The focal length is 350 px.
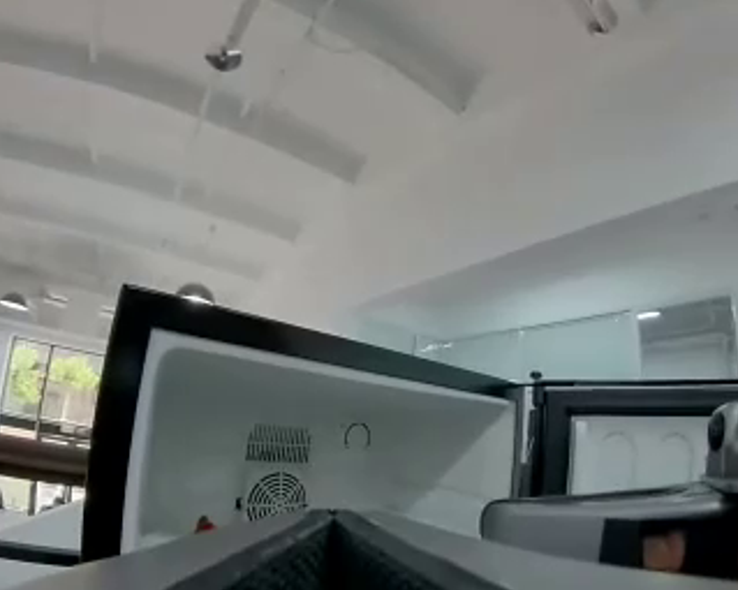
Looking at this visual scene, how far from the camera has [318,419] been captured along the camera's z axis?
442 mm

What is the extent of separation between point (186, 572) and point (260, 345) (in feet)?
0.520

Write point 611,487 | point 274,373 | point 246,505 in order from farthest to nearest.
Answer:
point 246,505
point 611,487
point 274,373

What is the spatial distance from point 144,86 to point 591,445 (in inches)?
147.69

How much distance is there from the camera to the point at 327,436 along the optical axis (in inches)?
17.58

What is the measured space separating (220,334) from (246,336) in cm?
1.6

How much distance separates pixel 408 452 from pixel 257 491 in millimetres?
215

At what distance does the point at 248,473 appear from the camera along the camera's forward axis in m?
0.366

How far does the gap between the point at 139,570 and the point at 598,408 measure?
0.399 meters

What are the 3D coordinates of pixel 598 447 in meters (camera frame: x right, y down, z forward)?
(0.239, 0.148, 0.307)

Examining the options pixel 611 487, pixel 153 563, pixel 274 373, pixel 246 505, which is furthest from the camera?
pixel 246 505

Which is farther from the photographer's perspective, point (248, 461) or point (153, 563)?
point (248, 461)

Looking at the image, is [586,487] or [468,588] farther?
[586,487]

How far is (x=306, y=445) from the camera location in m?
0.424

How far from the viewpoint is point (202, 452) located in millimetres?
341

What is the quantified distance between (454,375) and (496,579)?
26.5 centimetres

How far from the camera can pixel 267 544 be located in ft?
0.231

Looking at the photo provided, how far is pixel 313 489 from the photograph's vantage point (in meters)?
0.413

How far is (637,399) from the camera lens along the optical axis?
0.999 feet

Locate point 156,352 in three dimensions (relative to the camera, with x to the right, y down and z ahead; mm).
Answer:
(-116, 29, 168)

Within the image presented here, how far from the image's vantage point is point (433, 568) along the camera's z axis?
0.064 metres

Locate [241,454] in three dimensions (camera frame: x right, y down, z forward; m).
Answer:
(-0.150, 0.188, 0.368)
